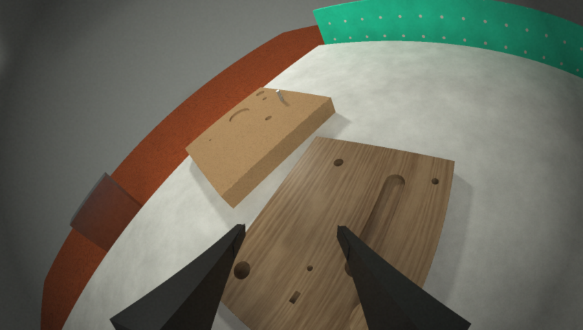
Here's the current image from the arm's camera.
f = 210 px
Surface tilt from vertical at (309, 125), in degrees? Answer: 0 deg
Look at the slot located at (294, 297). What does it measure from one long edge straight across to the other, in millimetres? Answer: 5 millimeters
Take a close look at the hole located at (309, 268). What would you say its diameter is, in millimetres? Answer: 5 millimeters
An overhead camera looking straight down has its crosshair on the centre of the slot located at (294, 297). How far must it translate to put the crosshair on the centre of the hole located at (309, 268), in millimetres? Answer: 24 millimeters
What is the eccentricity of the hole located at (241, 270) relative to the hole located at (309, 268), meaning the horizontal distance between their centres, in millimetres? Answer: 59 millimeters
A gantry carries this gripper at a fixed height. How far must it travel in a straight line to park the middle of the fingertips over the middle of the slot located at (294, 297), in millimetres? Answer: 38 millimeters
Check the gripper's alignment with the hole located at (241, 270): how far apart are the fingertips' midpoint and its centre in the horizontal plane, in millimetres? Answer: 58 millimeters
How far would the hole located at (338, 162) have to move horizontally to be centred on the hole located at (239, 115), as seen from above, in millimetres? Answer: 208 millimeters
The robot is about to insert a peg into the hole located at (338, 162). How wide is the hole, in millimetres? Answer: 10 millimeters
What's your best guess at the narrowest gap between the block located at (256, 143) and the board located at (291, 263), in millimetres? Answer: 24 millimeters
